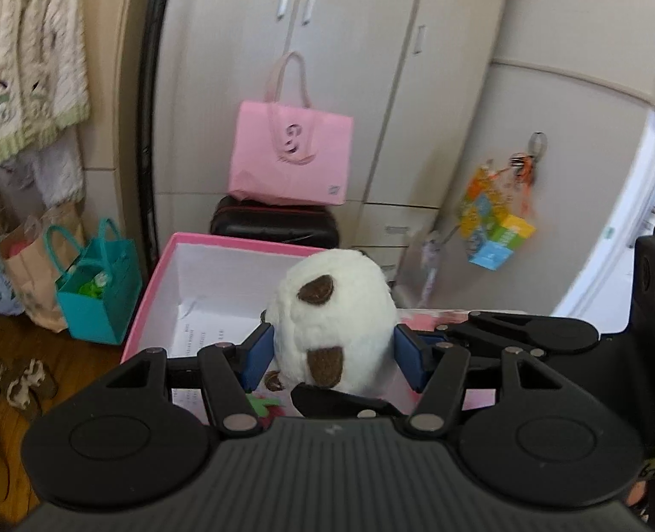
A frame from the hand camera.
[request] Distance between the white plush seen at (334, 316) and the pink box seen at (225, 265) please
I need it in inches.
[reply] approximately 8.2in
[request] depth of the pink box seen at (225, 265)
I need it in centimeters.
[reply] approximately 31.4cm
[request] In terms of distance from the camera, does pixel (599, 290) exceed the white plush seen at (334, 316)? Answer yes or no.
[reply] yes
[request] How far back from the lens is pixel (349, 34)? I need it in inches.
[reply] approximately 28.5in
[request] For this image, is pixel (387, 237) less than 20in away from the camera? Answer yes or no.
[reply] no
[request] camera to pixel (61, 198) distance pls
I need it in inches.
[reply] approximately 29.7in
